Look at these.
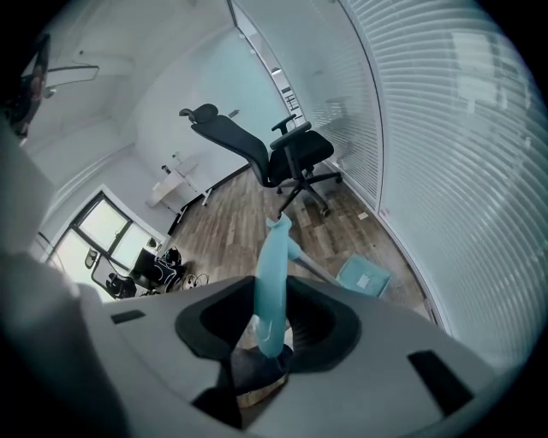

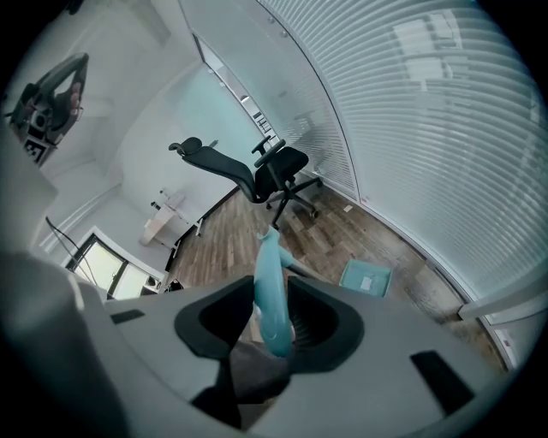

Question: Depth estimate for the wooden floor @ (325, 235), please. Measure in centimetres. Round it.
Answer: 89 cm.

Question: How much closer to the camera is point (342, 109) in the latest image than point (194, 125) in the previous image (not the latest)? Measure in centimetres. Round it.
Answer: 15 cm.

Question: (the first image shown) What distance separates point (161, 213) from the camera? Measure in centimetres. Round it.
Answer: 234 cm.

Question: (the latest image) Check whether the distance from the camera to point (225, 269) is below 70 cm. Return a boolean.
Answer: False

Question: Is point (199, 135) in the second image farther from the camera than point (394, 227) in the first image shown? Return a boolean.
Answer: True

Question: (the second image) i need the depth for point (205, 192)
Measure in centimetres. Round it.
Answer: 244 cm.

